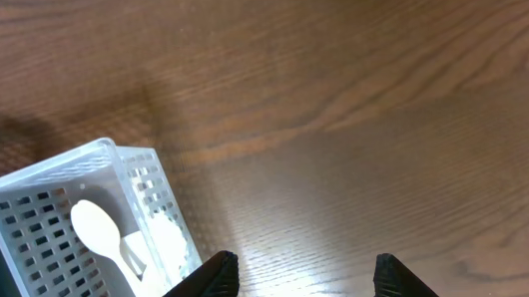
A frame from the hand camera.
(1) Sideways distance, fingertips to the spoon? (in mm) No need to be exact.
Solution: 221 millimetres left
